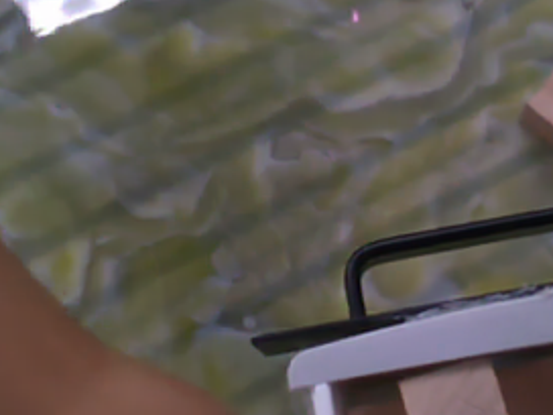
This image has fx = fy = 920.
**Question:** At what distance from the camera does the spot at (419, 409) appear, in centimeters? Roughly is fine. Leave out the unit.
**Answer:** 30

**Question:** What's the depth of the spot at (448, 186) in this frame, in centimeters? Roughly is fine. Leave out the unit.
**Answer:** 48

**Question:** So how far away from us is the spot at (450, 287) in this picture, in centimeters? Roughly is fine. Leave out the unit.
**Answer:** 47

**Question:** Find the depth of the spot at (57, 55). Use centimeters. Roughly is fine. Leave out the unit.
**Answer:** 52

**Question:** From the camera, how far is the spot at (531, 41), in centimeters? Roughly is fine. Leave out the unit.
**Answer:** 49

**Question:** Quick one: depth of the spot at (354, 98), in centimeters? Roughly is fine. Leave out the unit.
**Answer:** 50

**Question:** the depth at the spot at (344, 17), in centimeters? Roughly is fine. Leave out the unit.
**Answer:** 51

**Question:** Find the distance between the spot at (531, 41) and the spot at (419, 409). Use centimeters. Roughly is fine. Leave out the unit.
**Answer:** 26

